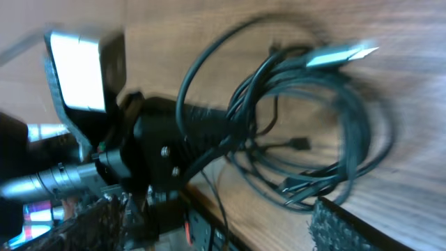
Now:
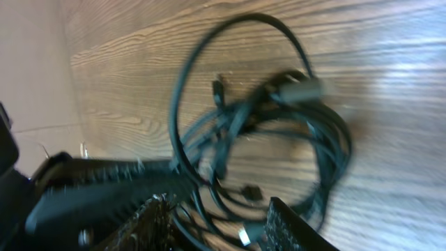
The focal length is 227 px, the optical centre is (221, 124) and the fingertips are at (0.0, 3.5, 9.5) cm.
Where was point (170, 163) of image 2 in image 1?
[227, 110]
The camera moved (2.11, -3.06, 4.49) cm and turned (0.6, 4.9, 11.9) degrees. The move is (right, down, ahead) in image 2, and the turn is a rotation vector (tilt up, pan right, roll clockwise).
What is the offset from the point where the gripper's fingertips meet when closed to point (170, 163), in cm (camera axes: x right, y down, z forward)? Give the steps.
In image 1: (227, 110)
Lens distortion: small
With the camera's turn undone = (227, 110) rotated by (-0.6, -4.9, -11.9) degrees = (205, 113)
Disparity in y = 113 − 163 = -50 px
Pixels from centre = 113 − 124 = -11 px
Depth = (focal length × move down − pixels from centre × move ahead) ÷ disparity = (227 × (-3.06) − (-11) × 4.49) ÷ (-50) = (-694.62 − (-49.39)) ÷ (-50) = -645.23 ÷ (-50) = 12.9 cm
Right of the camera = (x − centre x) × depth ÷ focal length = (170 − 221) × 12.9 ÷ 227 = -2.9 cm
Down from the camera = (y − centre y) × depth ÷ focal length = (163 − 124) × 12.9 ÷ 227 = 2.2 cm
From the fingertips = (right, down, depth) − fingertips = (-2.9, 2.2, 12.9) − (0.0, 3.5, 9.5) = (-2.9, -1.3, 3.4) cm
Would the fingertips close on that exact spot? no
